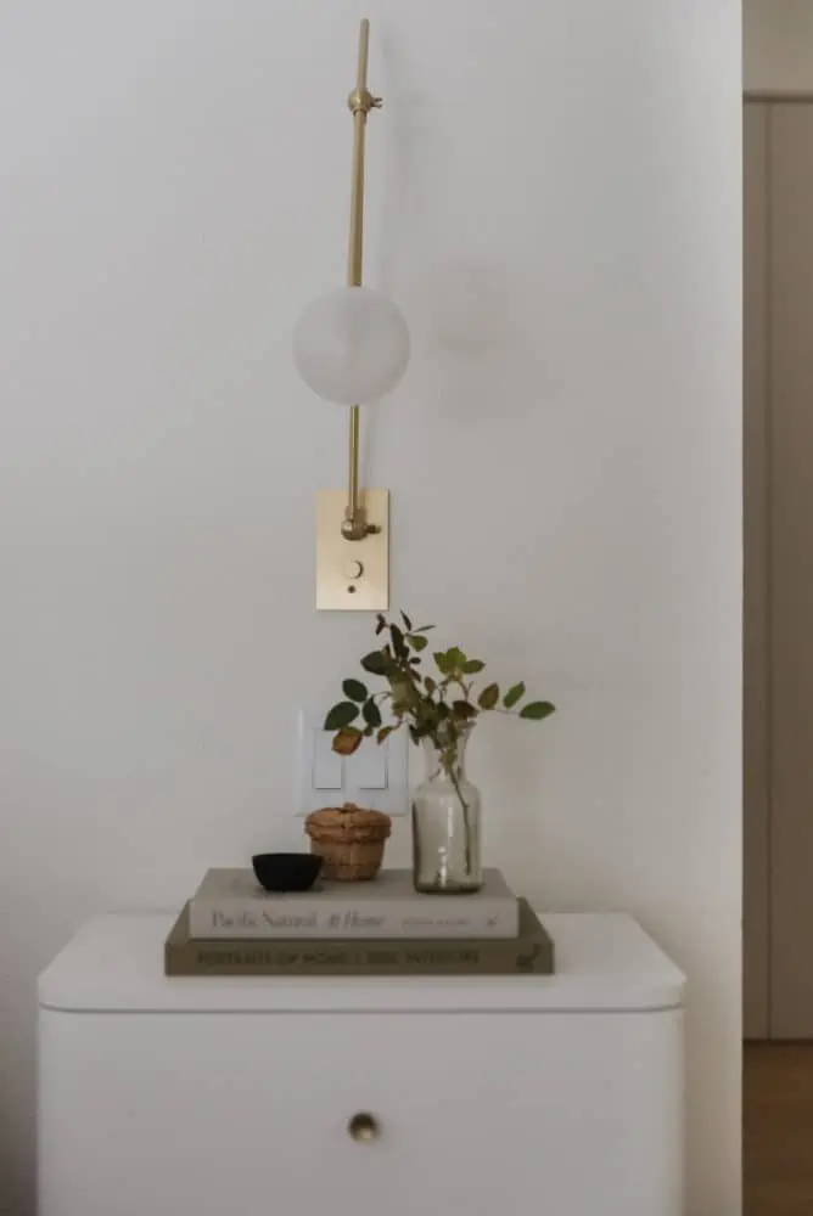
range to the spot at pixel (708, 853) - 214.9 cm.
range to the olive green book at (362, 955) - 185.4 cm.
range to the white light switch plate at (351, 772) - 214.2 cm.
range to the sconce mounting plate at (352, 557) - 214.1 cm.
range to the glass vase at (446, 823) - 194.8 cm.
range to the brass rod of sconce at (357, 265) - 206.6 cm.
